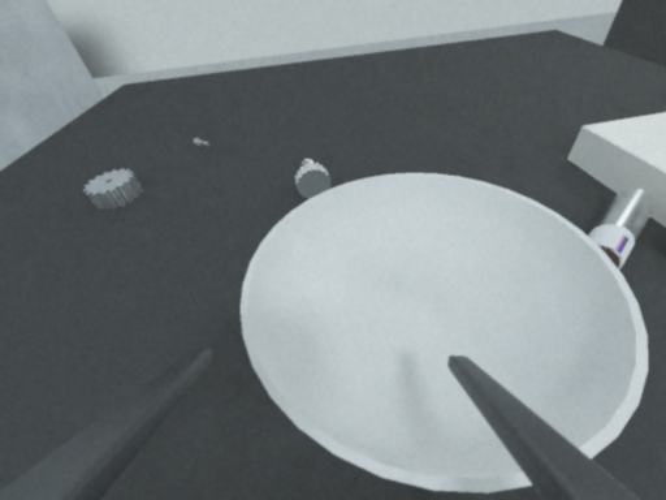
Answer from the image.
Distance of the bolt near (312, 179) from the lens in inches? Close to 10.0 inches.
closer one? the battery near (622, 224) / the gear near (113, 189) Going with the battery.
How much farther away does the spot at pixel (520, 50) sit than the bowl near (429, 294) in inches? 13.1 inches more distance.
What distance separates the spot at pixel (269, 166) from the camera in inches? Around 12.6 inches.
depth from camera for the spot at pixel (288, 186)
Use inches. Approximately 11.3 inches.
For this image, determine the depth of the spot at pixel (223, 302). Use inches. It's roughly 7.8 inches from the lens.
